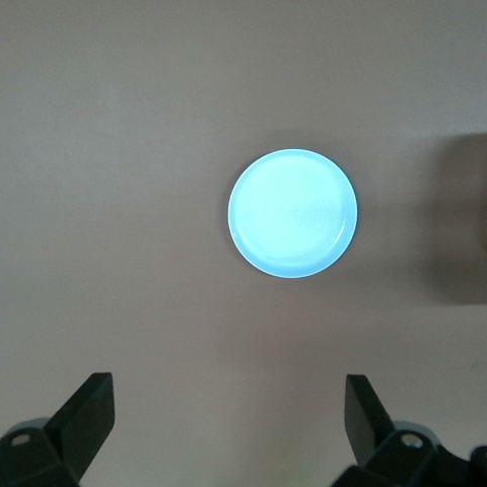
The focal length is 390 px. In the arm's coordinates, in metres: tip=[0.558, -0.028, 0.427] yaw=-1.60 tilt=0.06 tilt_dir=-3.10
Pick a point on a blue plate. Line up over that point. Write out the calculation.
Blue plate: at (292, 207)
Going straight down, the gripper lands at: (246, 248)
Error right in the image ≈ 0.069 m
Error up in the image ≈ 0.060 m
Image right, in the arm's axes = (cos(yaw), sin(yaw)) = (cos(-1.60), sin(-1.60)) = (-0.029, -1.000)
Image up, in the arm's axes = (-sin(yaw), cos(yaw)) = (1.000, -0.029)
Move = error right × image right + error up × image up = 0.069 × (-0.029, -1.000) + 0.060 × (1.000, -0.029) = (0.058, -0.071) m
Target = tip + move = (0.558, -0.028) + (0.058, -0.071) = (0.616, -0.099) m
Length of the move = √(0.058² + (-0.071)²) = 0.092 m
Lined up already (within 0.02 m)? 0.092 ≥ 0.02, so no
